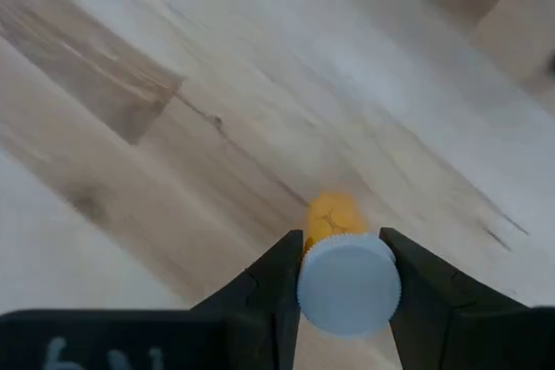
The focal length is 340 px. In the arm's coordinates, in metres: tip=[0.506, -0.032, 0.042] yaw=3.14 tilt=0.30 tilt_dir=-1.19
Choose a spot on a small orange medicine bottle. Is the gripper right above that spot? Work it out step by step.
Small orange medicine bottle: at (332, 218)
Going straight down, the gripper lands at: (339, 243)
Offset right in the picture: about -0.002 m
Offset up in the picture: about 0.007 m
Picture right, in the arm's axes = (cos(yaw), sin(yaw)) = (cos(3.14), sin(3.14)) = (-1.000, 0.002)
Picture up, in the arm's axes = (-sin(yaw), cos(yaw)) = (-0.002, -1.000)
Move = offset right * picture right + offset up * picture up = -0.002 * (-1.000, 0.002) + 0.007 * (-0.002, -1.000) = (0.002, -0.007) m
Goal = tip + move = (0.506, -0.032) + (0.002, -0.007) = (0.508, -0.039) m
Distance to move = sqrt(0.002^2 + (-0.007)^2) = 0.007 m
Lined up (within 0.02 m)? 0.007 < 0.02, so yes
